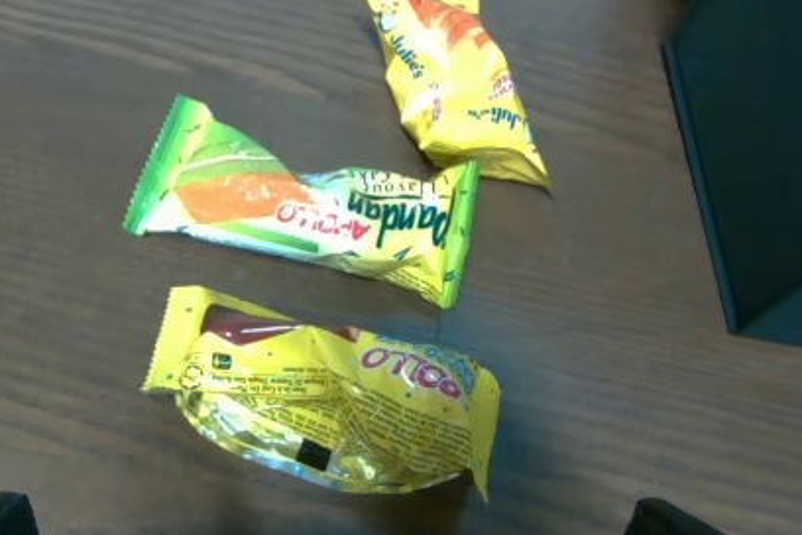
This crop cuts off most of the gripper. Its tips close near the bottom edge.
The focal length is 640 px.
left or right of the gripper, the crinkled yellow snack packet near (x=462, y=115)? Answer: Right for the crinkled yellow snack packet near (x=462, y=115).
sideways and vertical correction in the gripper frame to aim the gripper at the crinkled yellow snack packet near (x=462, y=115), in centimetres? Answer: Move 5.5 cm right and 2.8 cm up.
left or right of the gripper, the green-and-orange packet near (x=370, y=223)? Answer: Right for the green-and-orange packet near (x=370, y=223).
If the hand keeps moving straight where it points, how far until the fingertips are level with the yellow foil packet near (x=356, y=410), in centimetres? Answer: 8.2 cm from the fingertips.
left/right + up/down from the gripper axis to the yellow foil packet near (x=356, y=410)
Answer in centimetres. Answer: Shift 1.0 cm right and 3.6 cm down.
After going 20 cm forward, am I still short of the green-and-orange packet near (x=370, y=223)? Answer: no
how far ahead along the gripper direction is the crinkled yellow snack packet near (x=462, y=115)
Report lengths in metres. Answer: 0.191 m along the approach axis.
